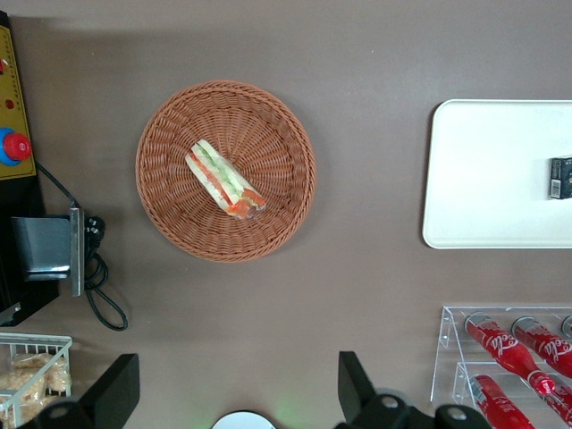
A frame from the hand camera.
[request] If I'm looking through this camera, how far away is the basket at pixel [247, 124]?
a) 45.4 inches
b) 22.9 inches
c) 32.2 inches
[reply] b) 22.9 inches
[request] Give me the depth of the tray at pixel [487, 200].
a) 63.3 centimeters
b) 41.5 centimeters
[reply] a) 63.3 centimeters
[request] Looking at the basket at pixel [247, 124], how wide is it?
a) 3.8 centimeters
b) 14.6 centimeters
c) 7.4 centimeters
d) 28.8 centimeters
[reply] d) 28.8 centimeters
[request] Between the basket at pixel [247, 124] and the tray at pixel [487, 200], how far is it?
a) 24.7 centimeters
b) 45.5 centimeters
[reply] b) 45.5 centimeters
